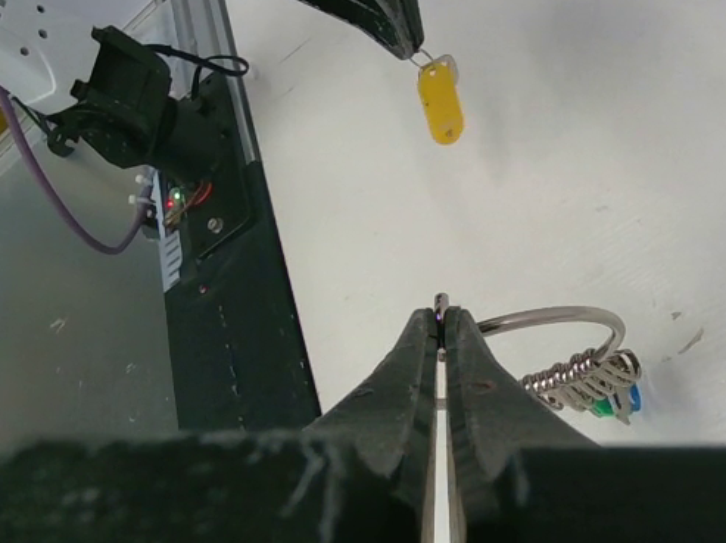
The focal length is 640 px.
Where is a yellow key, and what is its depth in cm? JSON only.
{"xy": [436, 80], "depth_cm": 33.8}
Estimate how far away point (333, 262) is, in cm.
47.2
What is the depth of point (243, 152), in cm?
57.1
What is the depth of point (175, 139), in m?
0.540
